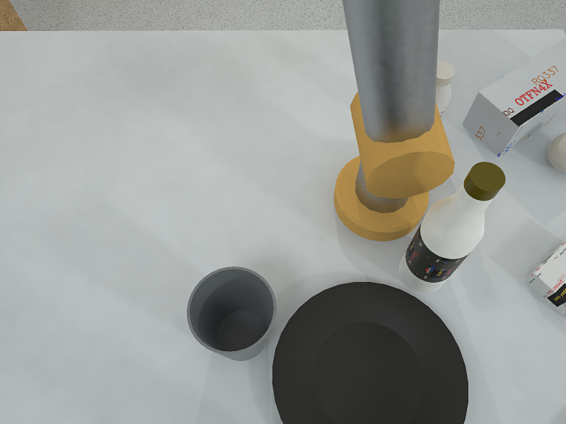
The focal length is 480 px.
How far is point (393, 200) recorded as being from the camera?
587mm

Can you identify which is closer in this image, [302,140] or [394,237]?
[394,237]

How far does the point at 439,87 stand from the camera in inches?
23.43

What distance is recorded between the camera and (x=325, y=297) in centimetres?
58.6

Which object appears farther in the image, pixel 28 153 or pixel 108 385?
pixel 28 153

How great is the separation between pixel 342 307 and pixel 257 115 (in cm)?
32.7

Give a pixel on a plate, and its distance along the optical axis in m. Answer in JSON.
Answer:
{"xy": [368, 361], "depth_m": 0.560}

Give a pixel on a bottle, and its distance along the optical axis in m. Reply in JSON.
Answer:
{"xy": [451, 230], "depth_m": 0.466}

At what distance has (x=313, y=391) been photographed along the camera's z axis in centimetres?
54.5

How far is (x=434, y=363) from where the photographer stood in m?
0.553

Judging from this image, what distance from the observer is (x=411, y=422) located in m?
0.528

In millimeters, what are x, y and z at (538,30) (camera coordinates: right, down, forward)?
(435, -310, 813)

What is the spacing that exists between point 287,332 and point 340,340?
0.065 m

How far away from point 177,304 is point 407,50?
0.406m

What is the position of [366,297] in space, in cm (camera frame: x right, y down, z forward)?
(10.3, 10.6, 58.7)

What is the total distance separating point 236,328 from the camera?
58.0 centimetres

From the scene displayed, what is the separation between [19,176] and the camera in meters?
0.692

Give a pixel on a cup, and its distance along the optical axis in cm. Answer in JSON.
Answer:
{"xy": [232, 312], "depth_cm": 59.0}

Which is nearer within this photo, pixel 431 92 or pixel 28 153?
pixel 431 92

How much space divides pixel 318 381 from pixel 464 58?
1.873 feet
